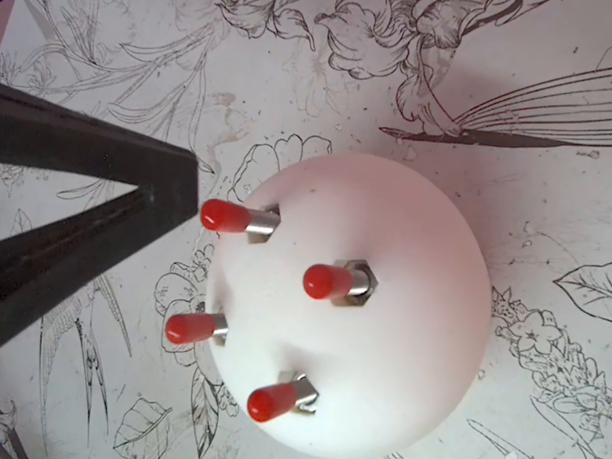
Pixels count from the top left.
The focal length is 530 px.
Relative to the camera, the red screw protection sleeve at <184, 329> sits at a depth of 182 mm.
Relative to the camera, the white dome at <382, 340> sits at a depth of 173 mm.
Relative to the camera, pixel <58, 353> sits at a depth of 418 mm.
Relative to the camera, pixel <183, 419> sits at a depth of 350 mm.
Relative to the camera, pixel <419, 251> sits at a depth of 181 mm.
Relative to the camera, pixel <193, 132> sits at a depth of 364 mm.
